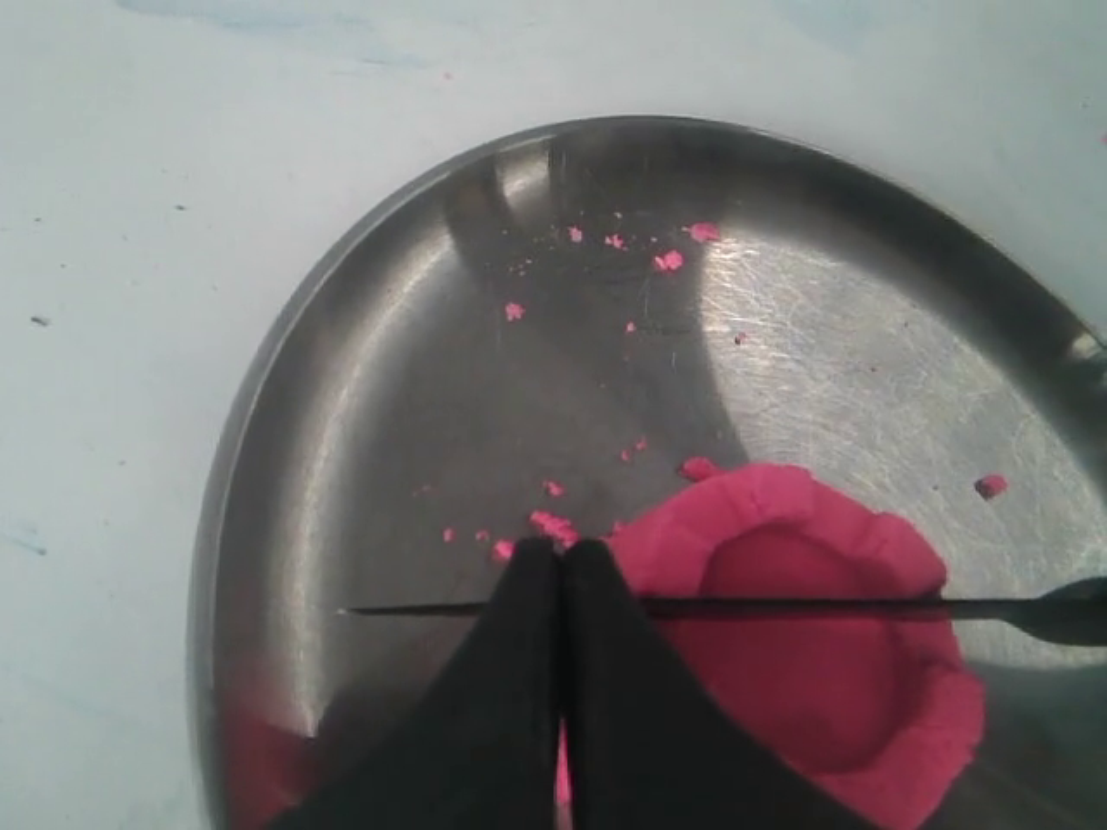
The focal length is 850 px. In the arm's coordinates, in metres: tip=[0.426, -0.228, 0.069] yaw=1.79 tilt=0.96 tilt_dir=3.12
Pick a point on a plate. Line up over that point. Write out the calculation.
Plate: at (493, 341)
Spot straight below the gripper: (472, 684)
Gap right in the image ≈ 0.001 m
Gap up in the image ≈ 0.078 m
Image right, in the arm's axes = (cos(yaw), sin(yaw)) = (cos(1.79), sin(1.79)) = (-0.217, 0.976)
Image up, in the arm's axes = (-sin(yaw), cos(yaw)) = (-0.976, -0.217)
Move = gap right × image right + gap up × image up = 0.001 × (-0.217, 0.976) + 0.078 × (-0.976, -0.217) = (-0.076, -0.016) m
Goal = tip + move = (0.426, -0.228) + (-0.076, -0.016) = (0.350, -0.244) m
Distance to move = √((-0.076)² + (-0.016)²) = 0.078 m
Lined up already (within 0.02 m)? 0.078 ≥ 0.02, so no
